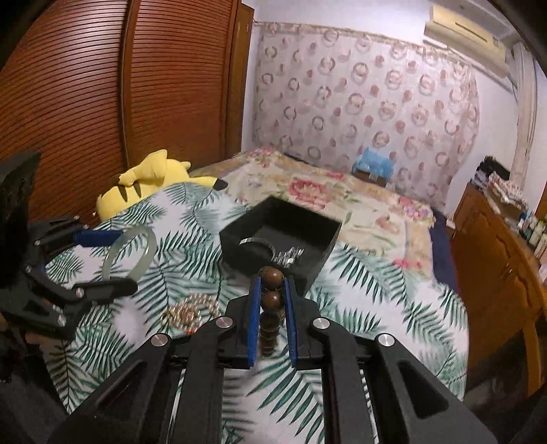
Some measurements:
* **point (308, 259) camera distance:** 31.1 cm
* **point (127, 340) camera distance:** 18.1 cm
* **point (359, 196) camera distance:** 116.4 cm
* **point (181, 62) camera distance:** 75.8 cm
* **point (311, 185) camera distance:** 119.7 cm
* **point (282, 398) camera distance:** 16.0 cm
